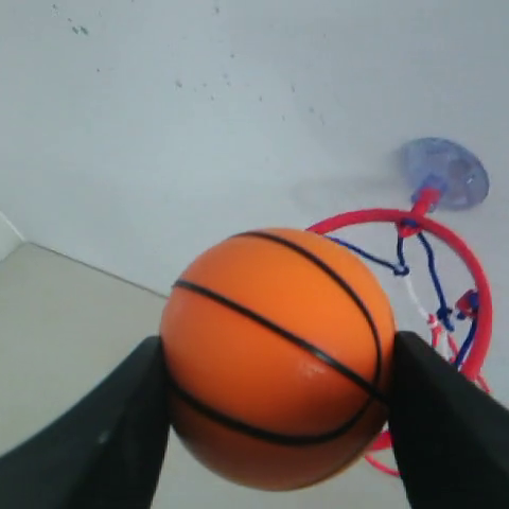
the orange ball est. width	1.8 inches.
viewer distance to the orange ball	3.9 inches.
